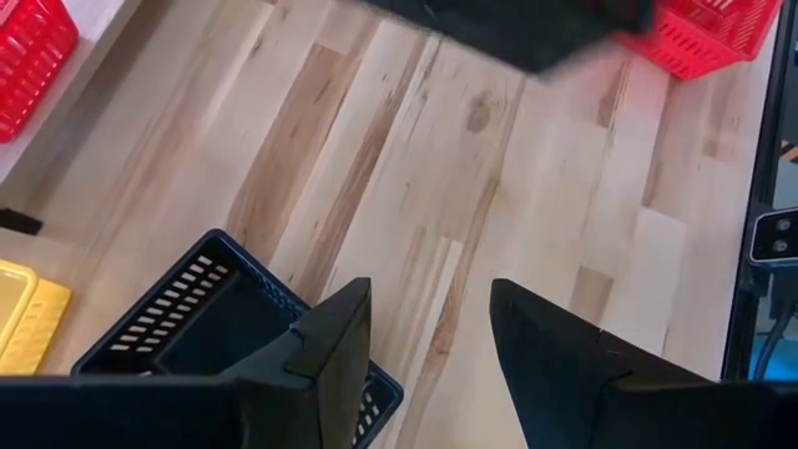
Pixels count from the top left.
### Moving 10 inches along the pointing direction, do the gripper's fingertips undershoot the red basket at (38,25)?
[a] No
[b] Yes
a

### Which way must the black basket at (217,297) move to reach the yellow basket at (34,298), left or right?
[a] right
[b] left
b

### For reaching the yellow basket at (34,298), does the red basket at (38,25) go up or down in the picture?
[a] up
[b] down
b

